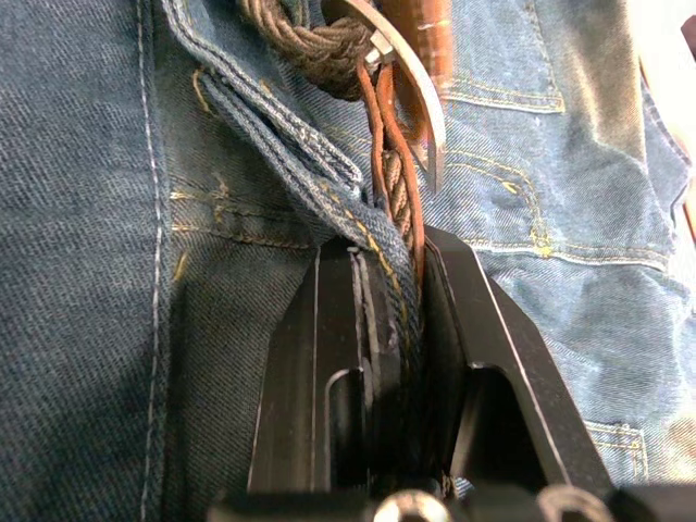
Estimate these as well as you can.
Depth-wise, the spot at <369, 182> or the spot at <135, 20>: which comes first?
The spot at <369, 182>.
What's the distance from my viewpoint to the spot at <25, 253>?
7.7 centimetres.
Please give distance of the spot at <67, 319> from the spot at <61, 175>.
2.9 centimetres.
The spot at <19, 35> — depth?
8.9 centimetres.
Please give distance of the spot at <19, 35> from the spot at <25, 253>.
4.8 centimetres.
